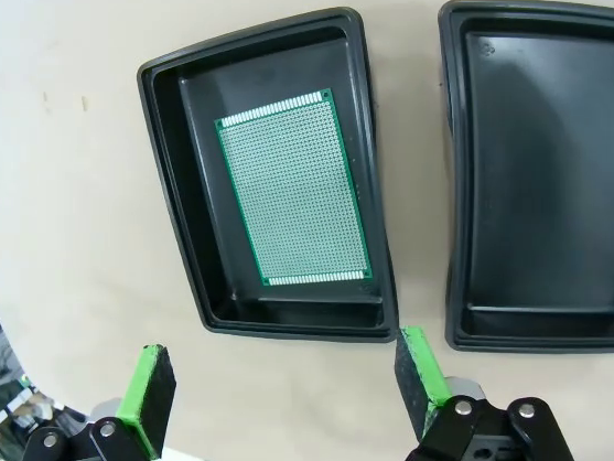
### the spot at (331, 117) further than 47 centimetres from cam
Nope.

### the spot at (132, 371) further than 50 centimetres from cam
Nope.

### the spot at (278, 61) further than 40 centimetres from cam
Nope.

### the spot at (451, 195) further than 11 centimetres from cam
Yep.

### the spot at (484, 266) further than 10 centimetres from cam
Yep.

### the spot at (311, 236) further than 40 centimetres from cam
Nope.

